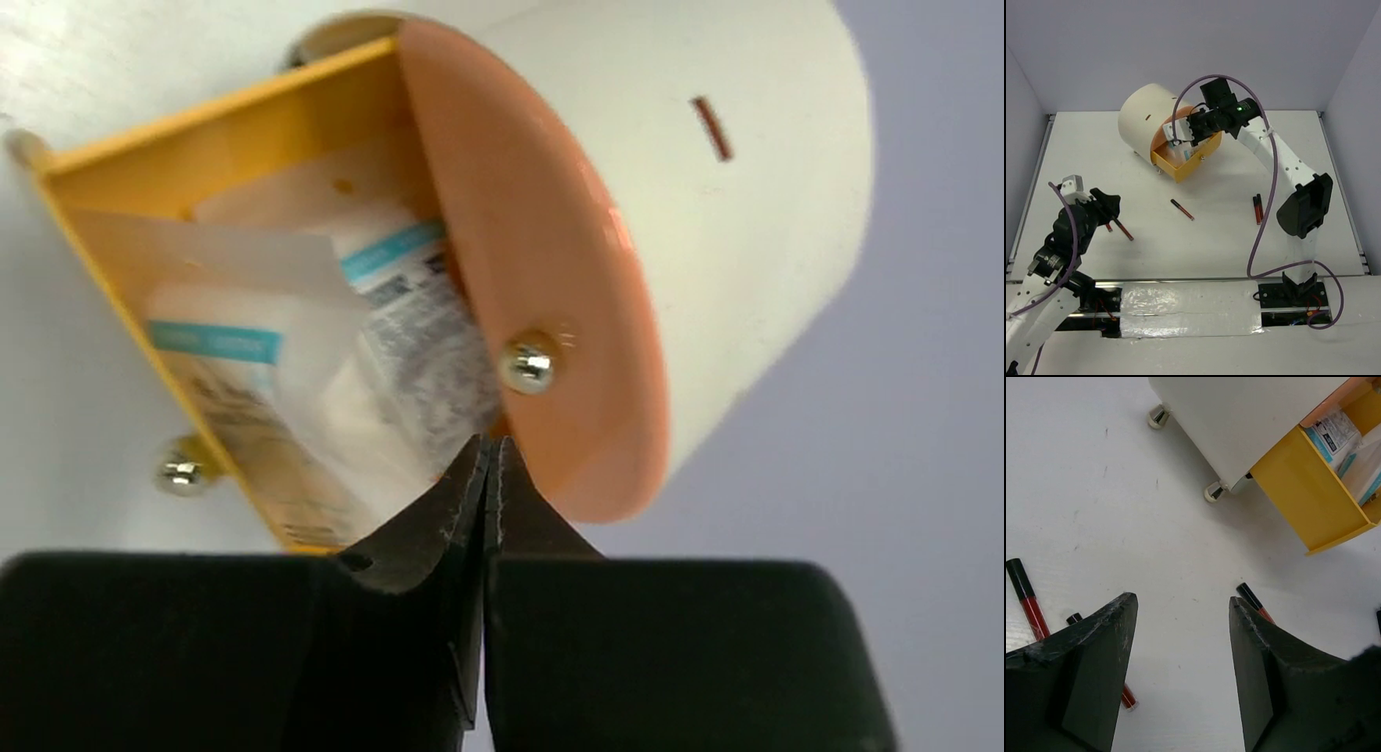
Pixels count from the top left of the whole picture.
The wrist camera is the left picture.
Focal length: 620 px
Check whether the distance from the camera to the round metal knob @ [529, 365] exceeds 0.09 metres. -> Yes
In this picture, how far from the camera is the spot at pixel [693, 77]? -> Roughly 0.194 metres
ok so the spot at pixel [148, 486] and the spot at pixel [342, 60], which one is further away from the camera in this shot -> The spot at pixel [148, 486]
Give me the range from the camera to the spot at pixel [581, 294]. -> Roughly 0.195 metres
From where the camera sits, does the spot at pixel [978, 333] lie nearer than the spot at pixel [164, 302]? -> No
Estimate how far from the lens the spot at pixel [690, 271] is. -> Roughly 0.185 metres
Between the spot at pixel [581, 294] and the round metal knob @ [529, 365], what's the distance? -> Roughly 0.034 metres
